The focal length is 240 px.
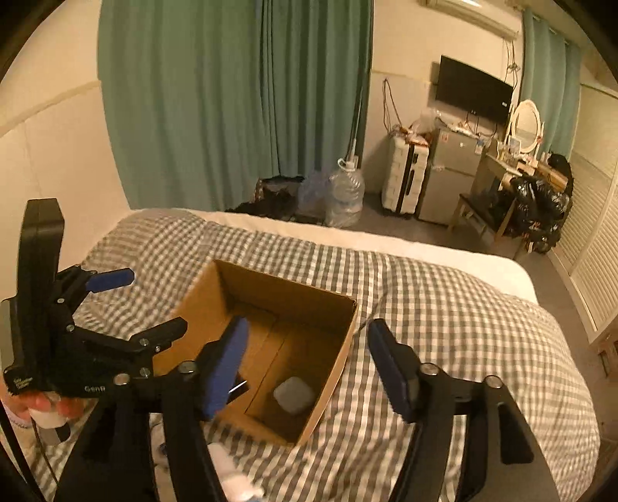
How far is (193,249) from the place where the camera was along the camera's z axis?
47.7cm

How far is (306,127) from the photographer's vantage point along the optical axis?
186.5 centimetres

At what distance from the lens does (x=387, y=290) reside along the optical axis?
373mm

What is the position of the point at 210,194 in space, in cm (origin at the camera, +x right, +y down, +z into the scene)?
(-63.7, -43.3, 144.0)

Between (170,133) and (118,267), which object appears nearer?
(118,267)

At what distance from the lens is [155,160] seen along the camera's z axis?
88.6 cm

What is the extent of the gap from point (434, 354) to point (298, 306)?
204mm

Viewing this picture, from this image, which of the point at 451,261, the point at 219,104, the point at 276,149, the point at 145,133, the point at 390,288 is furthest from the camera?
the point at 276,149

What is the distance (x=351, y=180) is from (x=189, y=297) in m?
1.442

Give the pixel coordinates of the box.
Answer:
(336,359)

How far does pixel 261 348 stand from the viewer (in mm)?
335

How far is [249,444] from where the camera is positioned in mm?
241

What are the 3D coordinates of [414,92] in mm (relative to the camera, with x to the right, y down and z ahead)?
(869, -1369, 1442)

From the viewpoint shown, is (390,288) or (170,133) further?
(170,133)

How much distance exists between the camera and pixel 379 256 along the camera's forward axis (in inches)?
17.74

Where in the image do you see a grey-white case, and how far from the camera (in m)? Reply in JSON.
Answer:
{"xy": [294, 395], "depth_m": 0.280}

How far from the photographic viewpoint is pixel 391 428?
238mm

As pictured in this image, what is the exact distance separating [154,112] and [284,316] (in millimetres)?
1091

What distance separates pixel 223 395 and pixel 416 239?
178.7cm
